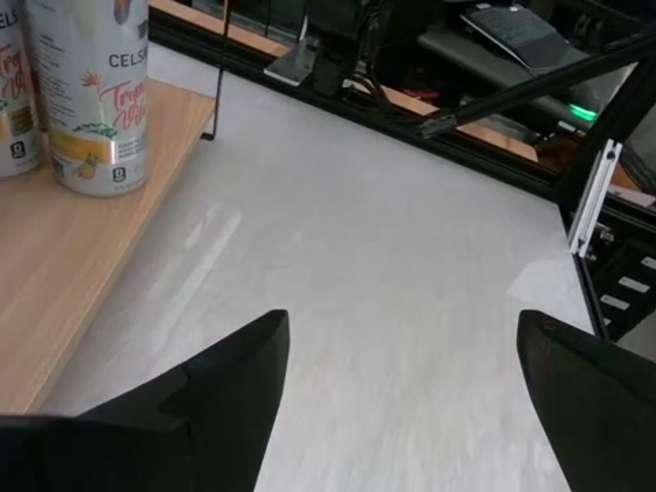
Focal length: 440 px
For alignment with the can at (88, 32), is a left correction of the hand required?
yes
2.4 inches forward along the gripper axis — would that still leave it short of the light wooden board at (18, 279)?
yes
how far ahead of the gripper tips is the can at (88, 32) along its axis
14.7 centimetres
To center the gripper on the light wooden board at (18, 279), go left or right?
left
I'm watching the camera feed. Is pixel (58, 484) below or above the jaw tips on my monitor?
below
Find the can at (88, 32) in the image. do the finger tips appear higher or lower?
lower
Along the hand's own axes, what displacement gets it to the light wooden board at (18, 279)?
19.3 centimetres left / 3.8 centimetres down / 11.6 centimetres forward
